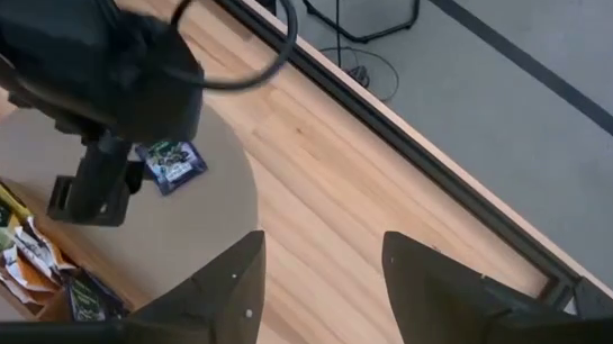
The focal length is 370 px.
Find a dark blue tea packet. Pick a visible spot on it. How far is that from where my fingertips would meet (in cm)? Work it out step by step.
Where the fingertips would meet: at (328, 246), depth ≈ 10.9 cm
Dark blue tea packet: at (173, 159), depth ≈ 45.7 cm
Forward = object depth - fingertip depth = 45.7 - 10.9 = 34.8 cm
Right of the fingertips ≈ -16.1 cm
Down from the fingertips ≈ -5.0 cm
Total distance = √(forward² + right² + down²) = √(34.8² + (-16.1)² + (-5.0)²) = 38.7 cm
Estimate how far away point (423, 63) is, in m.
1.448
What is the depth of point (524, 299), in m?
0.066
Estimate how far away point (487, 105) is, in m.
1.408
